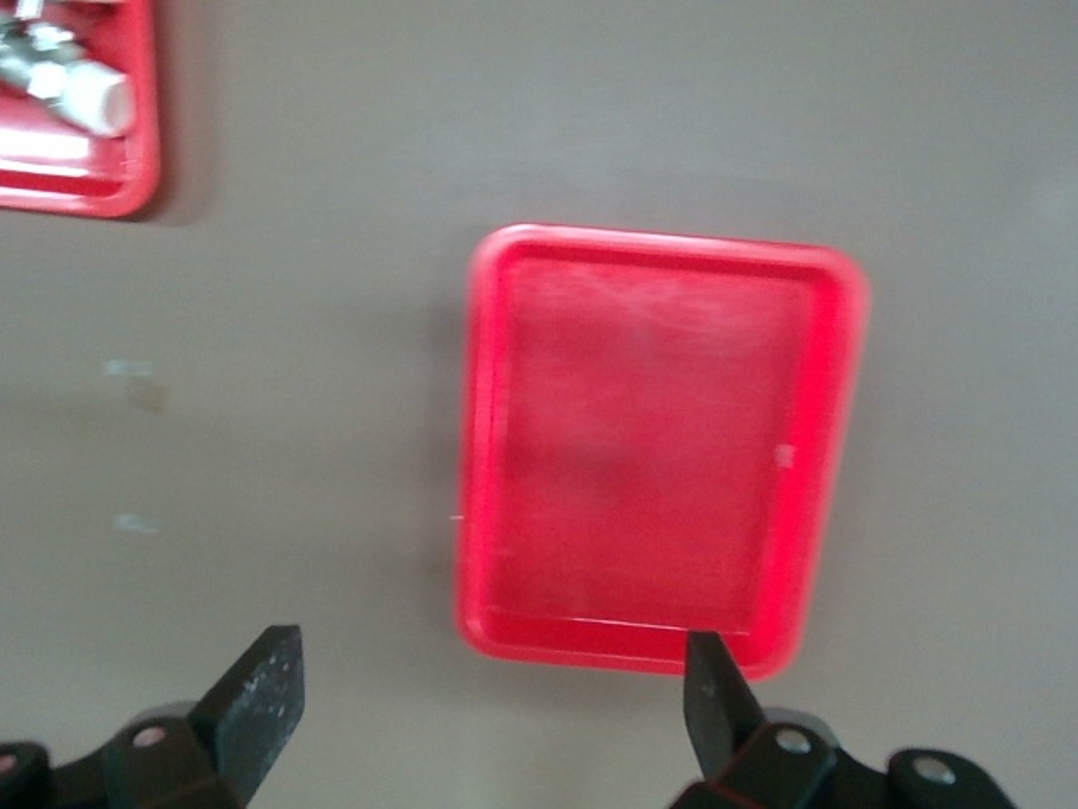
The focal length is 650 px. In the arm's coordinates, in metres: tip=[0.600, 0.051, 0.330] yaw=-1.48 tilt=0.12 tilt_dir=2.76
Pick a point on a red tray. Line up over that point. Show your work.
Red tray: pixel (661, 380)
Spot straight below the gripper: (547, 389)
Gap right in the image ≈ 0.085 m
Gap up in the image ≈ 0.007 m
Image right, in the arm's axes = (cos(yaw), sin(yaw)) = (cos(-1.48), sin(-1.48)) = (0.091, -0.996)
Image up, in the arm's axes = (-sin(yaw), cos(yaw)) = (0.996, 0.091)
Move = gap right × image right + gap up × image up = 0.085 × (0.091, -0.996) + 0.007 × (0.996, 0.091) = (0.015, -0.084) m
Goal = tip + move = (0.600, 0.051) + (0.015, -0.084) = (0.615, -0.033) m
Distance to move = √(0.015² + (-0.084)²) = 0.085 m
Already lined up (within 0.02 m)? 0.085 ≥ 0.02, so no
